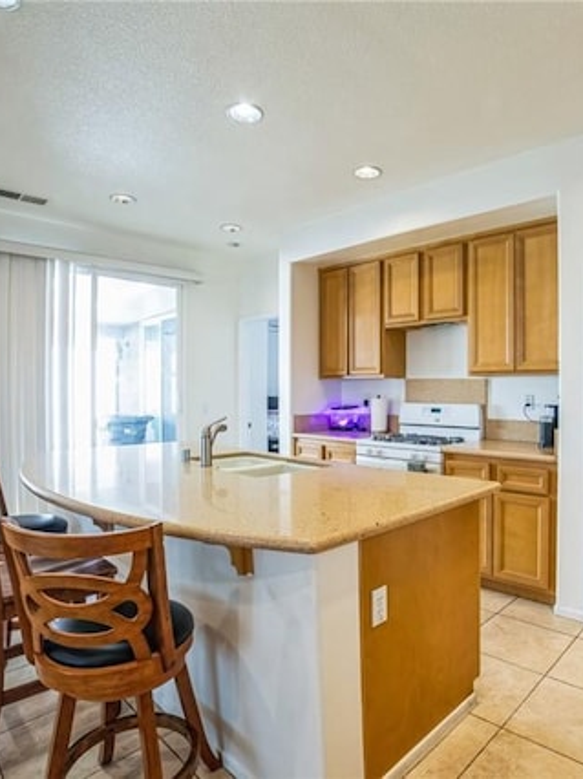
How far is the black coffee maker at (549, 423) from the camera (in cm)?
323.2
